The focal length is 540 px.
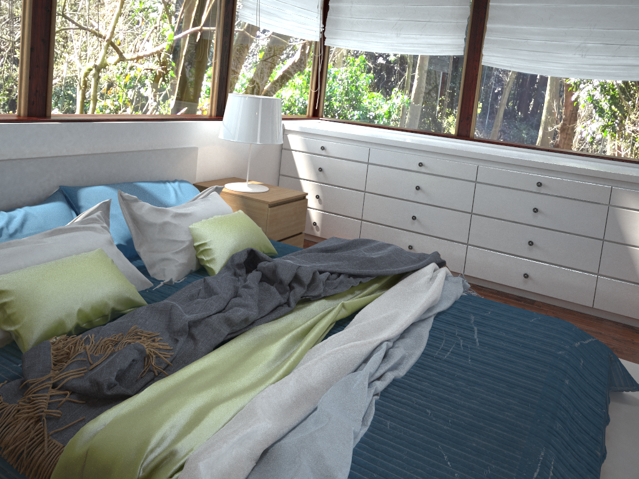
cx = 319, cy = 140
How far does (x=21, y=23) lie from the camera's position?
2.52m

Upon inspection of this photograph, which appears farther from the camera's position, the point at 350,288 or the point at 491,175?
the point at 491,175

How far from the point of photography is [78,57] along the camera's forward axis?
2798 millimetres

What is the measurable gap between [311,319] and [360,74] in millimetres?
3078

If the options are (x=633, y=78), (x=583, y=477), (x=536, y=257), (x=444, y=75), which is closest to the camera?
(x=583, y=477)

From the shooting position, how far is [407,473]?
1316mm

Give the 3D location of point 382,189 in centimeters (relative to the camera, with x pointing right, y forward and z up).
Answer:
(45, 390, -35)

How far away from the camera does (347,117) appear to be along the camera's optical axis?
15.8 ft

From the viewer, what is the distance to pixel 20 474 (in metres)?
1.30

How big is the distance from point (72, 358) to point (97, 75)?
1.74 metres

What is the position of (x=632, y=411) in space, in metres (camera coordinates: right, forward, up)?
(1.28, 2.23, -1.11)

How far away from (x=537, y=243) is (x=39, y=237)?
9.12 ft

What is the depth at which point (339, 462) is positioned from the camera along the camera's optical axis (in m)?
1.22

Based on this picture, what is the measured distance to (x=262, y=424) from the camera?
129cm

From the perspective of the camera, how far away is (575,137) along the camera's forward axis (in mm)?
3922

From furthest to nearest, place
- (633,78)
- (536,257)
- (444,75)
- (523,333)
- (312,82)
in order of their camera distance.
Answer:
(312,82) > (444,75) > (633,78) > (536,257) > (523,333)

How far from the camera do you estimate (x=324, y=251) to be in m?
2.57

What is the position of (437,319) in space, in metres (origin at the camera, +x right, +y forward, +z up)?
(0.48, 2.24, -0.74)

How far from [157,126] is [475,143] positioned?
2350 mm

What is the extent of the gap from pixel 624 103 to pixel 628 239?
1076 mm

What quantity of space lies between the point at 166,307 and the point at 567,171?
8.32 ft

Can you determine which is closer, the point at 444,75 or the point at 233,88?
the point at 233,88

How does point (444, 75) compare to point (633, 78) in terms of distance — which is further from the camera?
point (444, 75)
